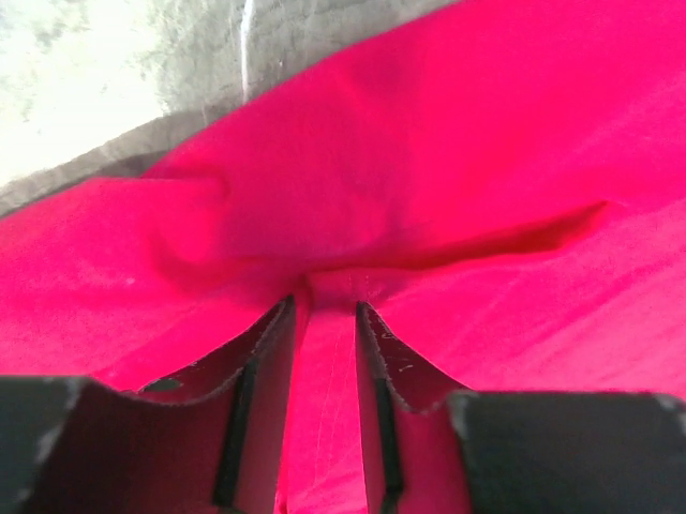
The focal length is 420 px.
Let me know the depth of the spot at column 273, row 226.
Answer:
Close to 12.7cm.
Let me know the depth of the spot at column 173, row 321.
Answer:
Close to 13.8cm.
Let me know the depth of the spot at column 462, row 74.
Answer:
Close to 11.6cm.
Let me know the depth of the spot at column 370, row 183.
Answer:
Close to 12.8cm.
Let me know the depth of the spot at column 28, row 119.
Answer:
Close to 10.4cm.
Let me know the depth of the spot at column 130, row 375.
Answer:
Close to 15.4cm.
